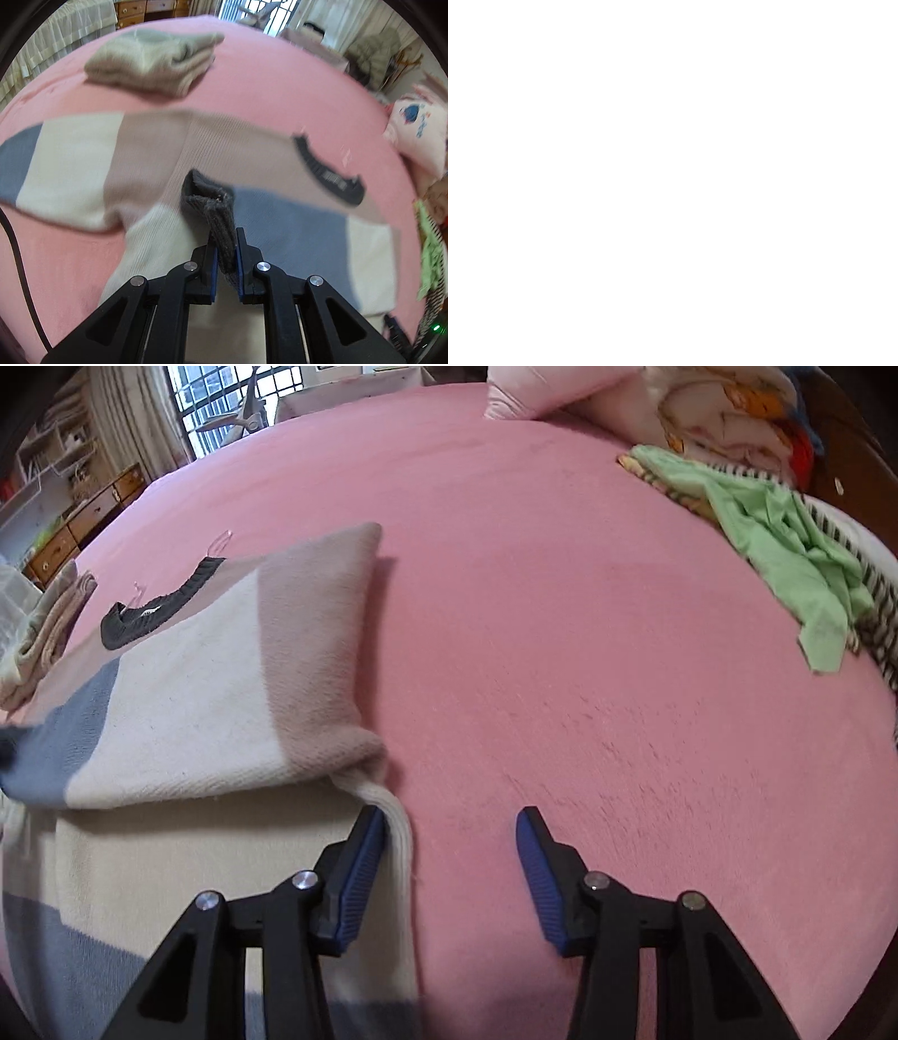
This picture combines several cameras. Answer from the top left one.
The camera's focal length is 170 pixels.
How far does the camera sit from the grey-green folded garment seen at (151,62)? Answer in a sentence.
Seen from the camera, the grey-green folded garment seen at (151,62) lies at a depth of 0.172 m.
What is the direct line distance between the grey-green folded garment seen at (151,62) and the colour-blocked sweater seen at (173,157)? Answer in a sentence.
The distance of the grey-green folded garment seen at (151,62) from the colour-blocked sweater seen at (173,157) is about 0.152 m.
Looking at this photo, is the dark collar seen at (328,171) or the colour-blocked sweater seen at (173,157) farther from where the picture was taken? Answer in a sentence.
Looking at the dark collar seen at (328,171) and the colour-blocked sweater seen at (173,157), the one further back is the dark collar.
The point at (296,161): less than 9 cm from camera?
No
